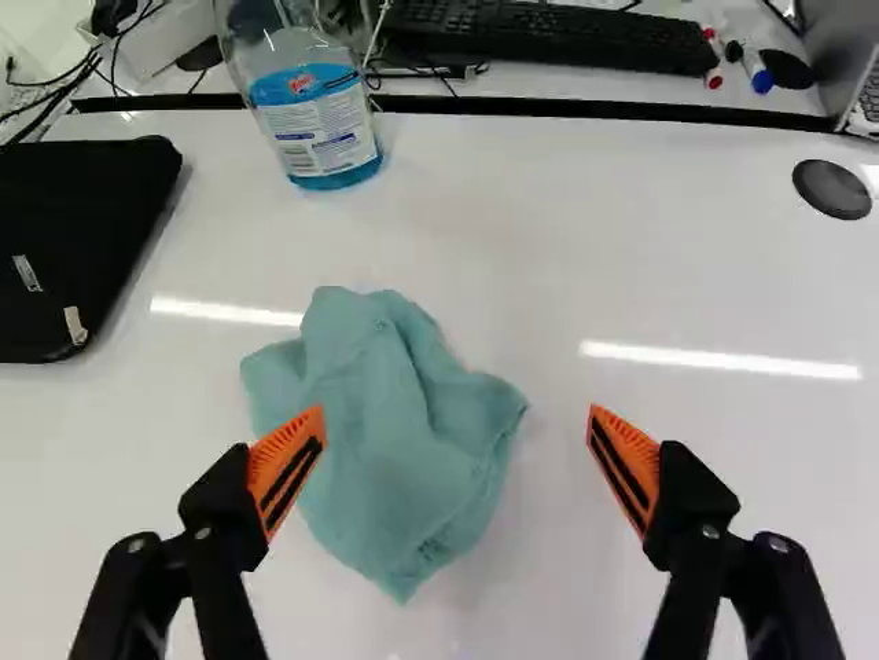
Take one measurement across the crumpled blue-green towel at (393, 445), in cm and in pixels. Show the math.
Real span ≈ 21.3 cm
Endpoints: (272, 343), (488, 525)
Span in the image = √((488 - 272)² + (525 - 343)²) = 282 px
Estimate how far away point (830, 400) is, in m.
0.269
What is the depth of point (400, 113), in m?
0.419
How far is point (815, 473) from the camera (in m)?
0.248
